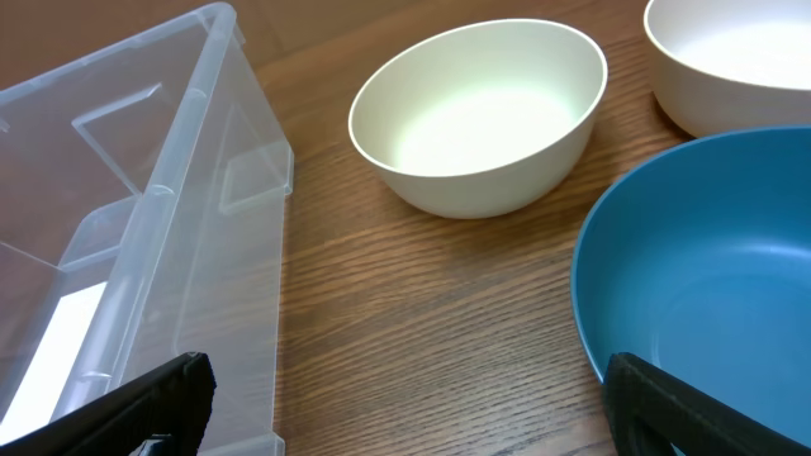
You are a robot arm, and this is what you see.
To bring the container at pixel <193, 228> into line with the stationary gripper, toward which side of the picture should it be moved?
1) left 2) right
2
When the blue bowl at pixel <691, 265> is moved to the container at pixel <193, 228>, does it go right or left in the photo?
1) left 2) right
1
